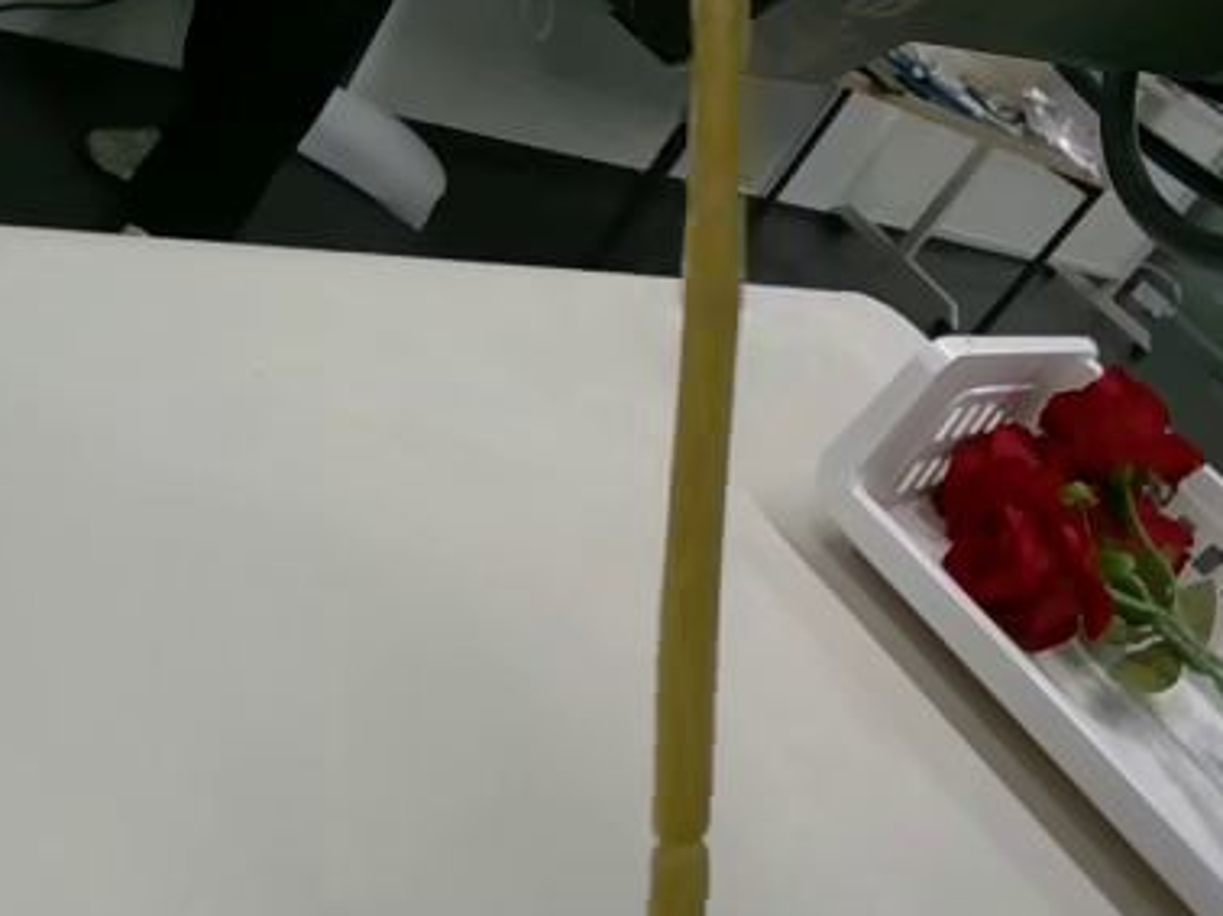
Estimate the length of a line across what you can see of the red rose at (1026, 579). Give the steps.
Actual size ≈ 7.7 cm
Edges: (1004, 507), (1047, 646)
Apparent size = √((1047 - 1004)² + (646 - 507)²) = 145 px
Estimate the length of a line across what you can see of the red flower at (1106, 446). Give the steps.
Actual size ≈ 6.7 cm
Edges: (1071, 472), (1163, 406)
Apparent size = √((1163 - 1071)² + (472 - 406)²) = 113 px
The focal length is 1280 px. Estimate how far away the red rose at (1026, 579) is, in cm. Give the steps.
Depth = focal length · actual size / apparent size = 1280 · 7.7 / 145 = 68.0 cm
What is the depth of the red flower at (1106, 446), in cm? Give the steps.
Depth = focal length · actual size / apparent size = 1280 · 6.7 / 113 = 75.9 cm
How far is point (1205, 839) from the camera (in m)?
0.624
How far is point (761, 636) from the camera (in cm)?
57.1
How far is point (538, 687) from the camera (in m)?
0.458
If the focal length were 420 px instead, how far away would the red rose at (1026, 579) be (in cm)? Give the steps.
Depth = focal length · actual size / apparent size = 420 · 7.7 / 145 = 22.3 cm
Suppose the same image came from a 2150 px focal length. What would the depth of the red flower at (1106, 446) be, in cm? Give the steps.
Depth = focal length · actual size / apparent size = 2150 · 6.7 / 113 = 127.5 cm
